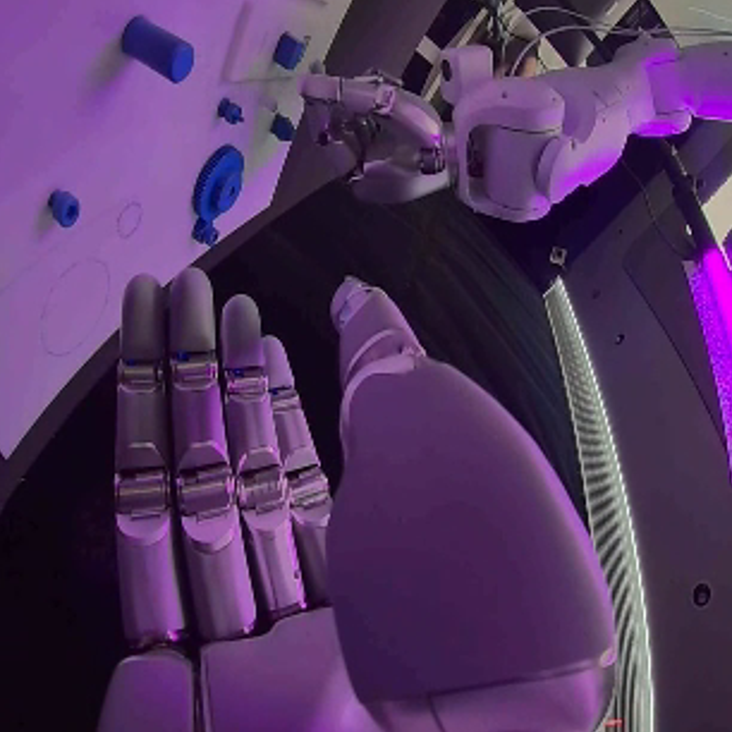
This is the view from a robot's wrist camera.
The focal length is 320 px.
| the spot at x=549, y=281 depth value (meters) | 2.65 |
| the spot at x=575, y=350 depth value (meters) | 1.99 |
| the spot at x=281, y=147 depth value (meters) | 0.36 |
